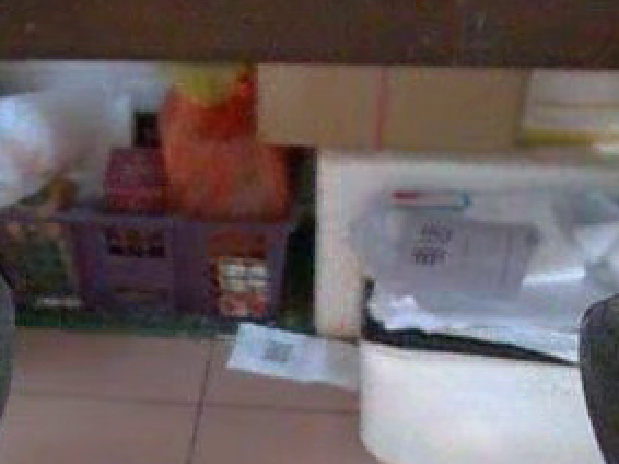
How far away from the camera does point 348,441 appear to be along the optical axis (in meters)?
1.071

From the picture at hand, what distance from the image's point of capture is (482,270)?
3.013 feet

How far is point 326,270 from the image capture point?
1.108 m

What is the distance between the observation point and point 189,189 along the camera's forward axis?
1115mm

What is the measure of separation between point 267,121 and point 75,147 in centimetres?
28.7

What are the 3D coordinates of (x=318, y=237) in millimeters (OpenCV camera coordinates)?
(9, 7, 1091)

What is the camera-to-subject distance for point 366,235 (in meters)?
0.970

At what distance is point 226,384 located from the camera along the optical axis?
1148 mm

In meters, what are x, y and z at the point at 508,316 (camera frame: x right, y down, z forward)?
(0.191, 0.082, 0.880)

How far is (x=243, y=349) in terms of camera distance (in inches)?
46.27

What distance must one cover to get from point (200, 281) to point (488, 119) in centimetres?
42.5

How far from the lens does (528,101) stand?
1.043 m

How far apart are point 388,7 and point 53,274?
83.2 centimetres

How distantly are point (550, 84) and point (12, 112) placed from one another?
0.642m

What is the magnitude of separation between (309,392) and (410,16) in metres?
0.740

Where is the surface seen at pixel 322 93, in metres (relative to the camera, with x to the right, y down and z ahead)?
(0.013, -0.153, 0.996)

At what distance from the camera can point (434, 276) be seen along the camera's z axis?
915mm
